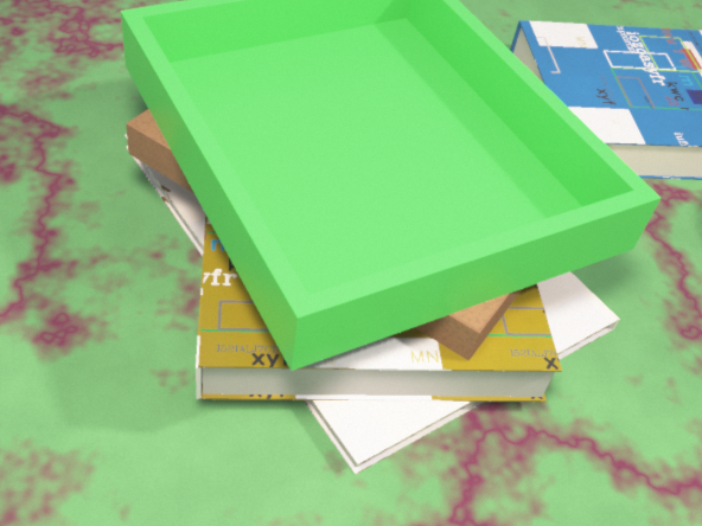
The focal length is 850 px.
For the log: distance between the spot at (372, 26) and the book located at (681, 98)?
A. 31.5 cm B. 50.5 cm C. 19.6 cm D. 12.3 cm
C
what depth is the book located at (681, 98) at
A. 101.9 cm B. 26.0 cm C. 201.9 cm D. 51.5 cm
D
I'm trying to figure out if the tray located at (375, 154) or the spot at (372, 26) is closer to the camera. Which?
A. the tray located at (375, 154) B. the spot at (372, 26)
A
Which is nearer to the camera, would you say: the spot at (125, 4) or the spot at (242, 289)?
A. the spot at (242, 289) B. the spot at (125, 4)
A
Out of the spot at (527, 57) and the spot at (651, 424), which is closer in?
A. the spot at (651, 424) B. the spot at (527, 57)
A
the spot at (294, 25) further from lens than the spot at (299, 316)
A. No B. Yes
B
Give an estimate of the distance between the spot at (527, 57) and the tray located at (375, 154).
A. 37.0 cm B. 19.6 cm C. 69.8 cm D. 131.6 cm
B
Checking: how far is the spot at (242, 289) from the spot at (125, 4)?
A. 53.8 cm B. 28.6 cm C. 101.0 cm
B
